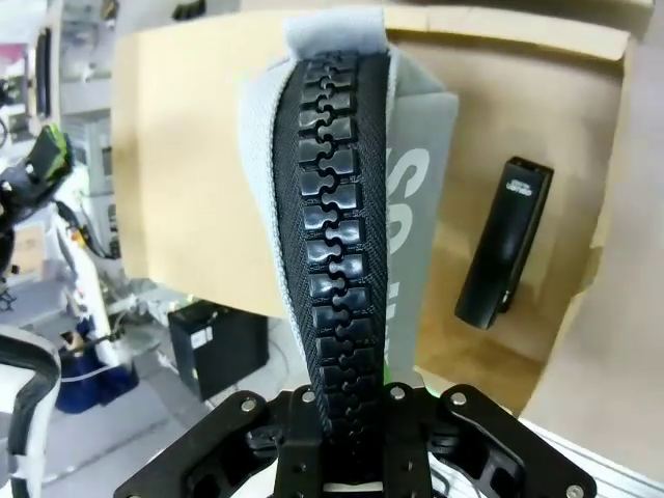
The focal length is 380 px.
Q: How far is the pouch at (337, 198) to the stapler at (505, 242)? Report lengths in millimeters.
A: 185 mm
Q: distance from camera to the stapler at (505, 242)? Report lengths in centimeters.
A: 22.7 cm
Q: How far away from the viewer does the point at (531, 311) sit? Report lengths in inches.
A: 10.6 in
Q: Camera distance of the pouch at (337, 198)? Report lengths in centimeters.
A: 7.9 cm
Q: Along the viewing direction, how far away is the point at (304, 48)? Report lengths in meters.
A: 0.092 m
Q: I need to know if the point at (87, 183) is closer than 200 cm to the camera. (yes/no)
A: Yes
